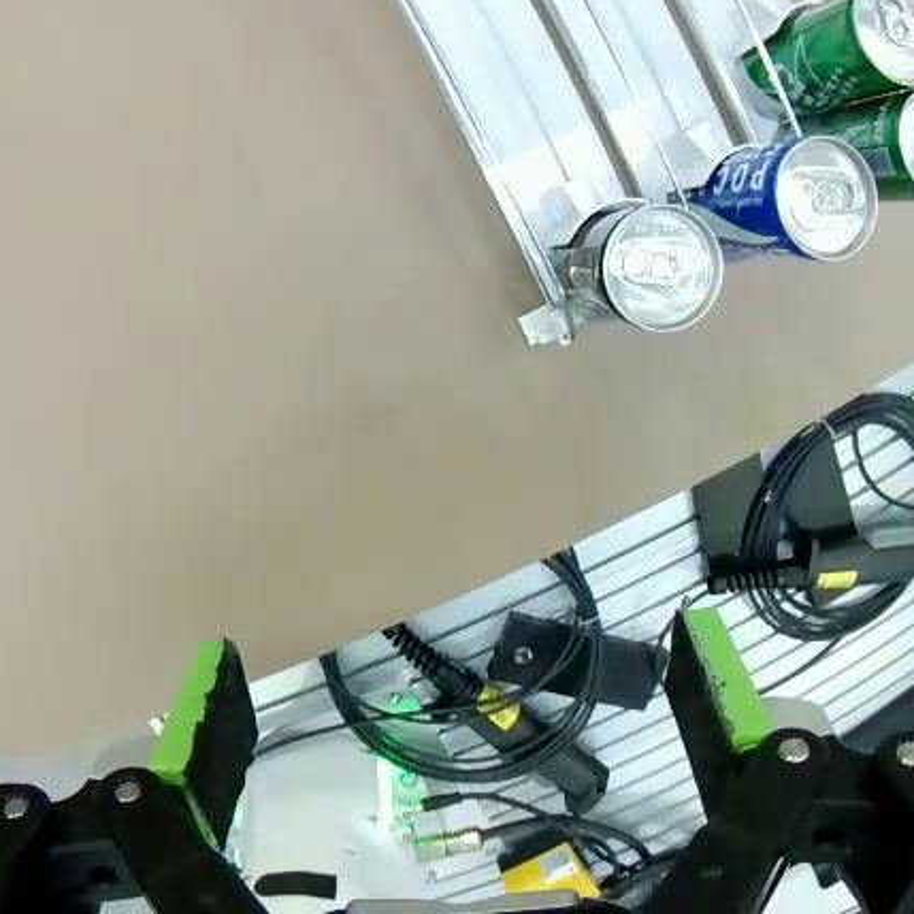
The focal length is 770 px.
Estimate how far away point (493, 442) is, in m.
0.441
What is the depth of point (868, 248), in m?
0.418
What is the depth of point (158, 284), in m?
0.418
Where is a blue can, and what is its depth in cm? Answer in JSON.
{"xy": [797, 199], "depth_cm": 27.3}
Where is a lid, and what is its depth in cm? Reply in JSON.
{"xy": [661, 254], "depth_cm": 29.5}
